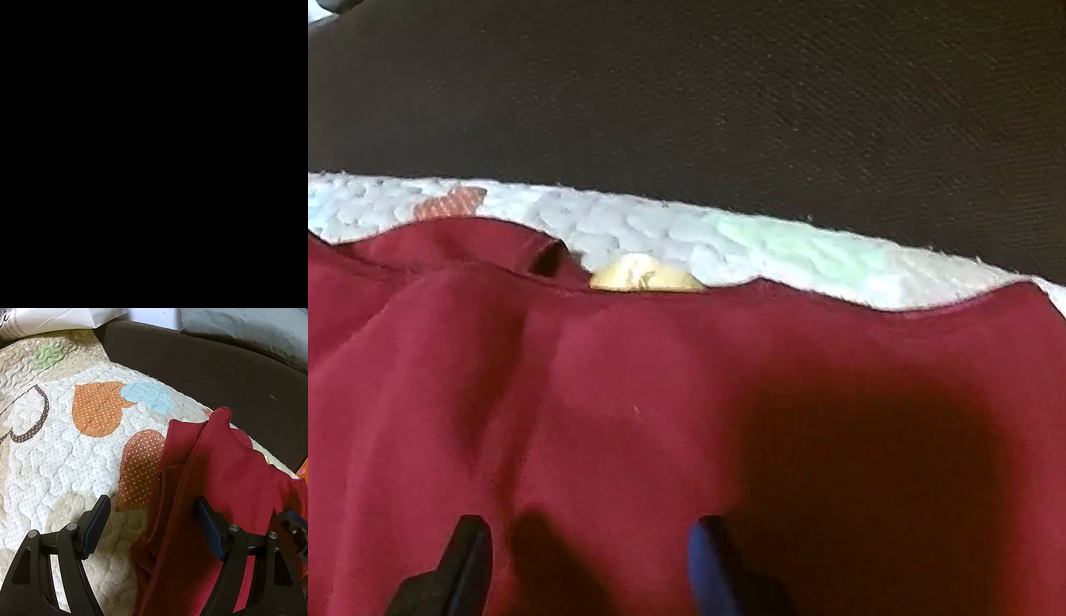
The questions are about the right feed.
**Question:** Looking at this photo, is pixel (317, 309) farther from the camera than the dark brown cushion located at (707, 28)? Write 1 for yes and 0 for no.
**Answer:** 0

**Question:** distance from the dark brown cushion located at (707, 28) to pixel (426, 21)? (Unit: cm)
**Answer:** 15.6 centimeters

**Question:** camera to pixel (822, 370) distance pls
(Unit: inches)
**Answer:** 6.0 inches

